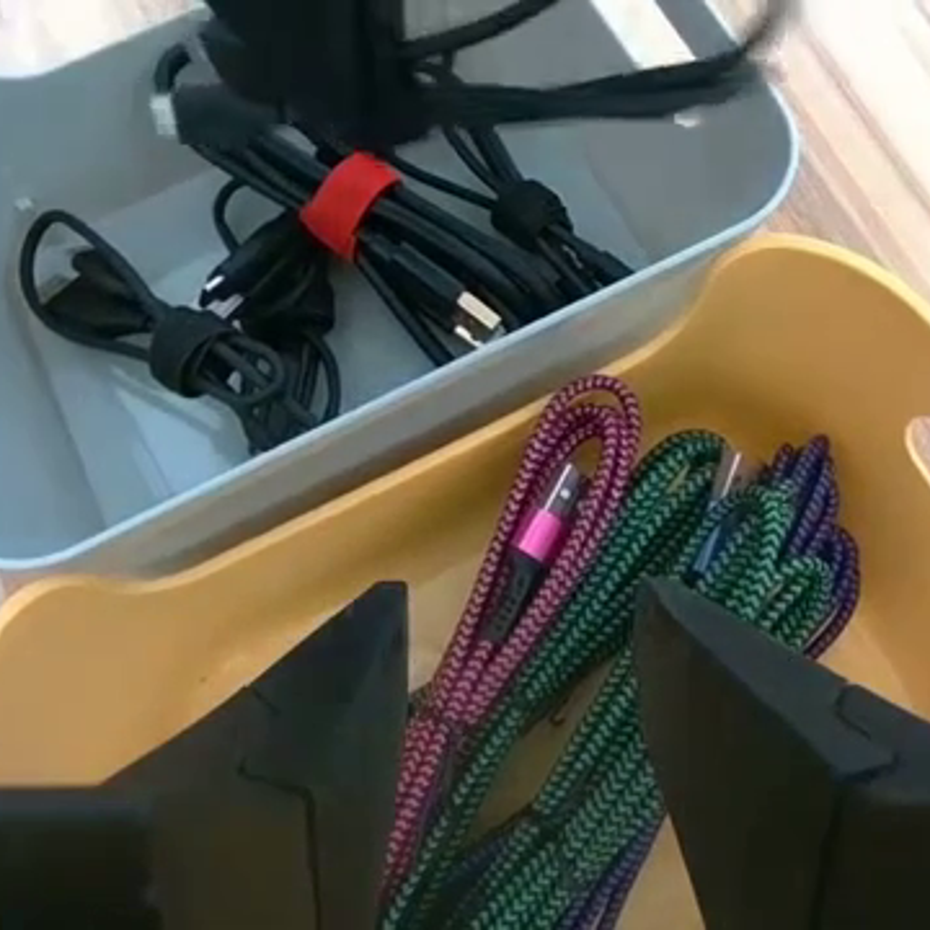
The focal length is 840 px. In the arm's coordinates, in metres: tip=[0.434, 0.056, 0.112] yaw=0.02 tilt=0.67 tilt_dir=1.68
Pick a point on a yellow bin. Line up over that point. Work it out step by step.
Yellow bin: at (846, 388)
Where the gripper would land: (523, 661)
Offset right in the picture ≈ 0.073 m
Offset up in the picture ≈ 0.060 m
Picture right, in the arm's axes = (cos(yaw), sin(yaw)) = (cos(0.02), sin(0.02)) = (1.000, 0.020)
Picture up, in the arm's axes = (-sin(yaw), cos(yaw)) = (-0.020, 1.000)
Move = offset right × picture right + offset up × picture up = 0.073 × (1.000, 0.020) + 0.060 × (-0.020, 1.000) = (0.072, 0.061) m
New position = tip + move = (0.434, 0.056) + (0.072, 0.061) = (0.506, 0.117) m
Length of the move = √(0.072² + 0.061²) = 0.094 m
Lined up to begin with (within 0.02 m)? 0.094 ≥ 0.02, so no
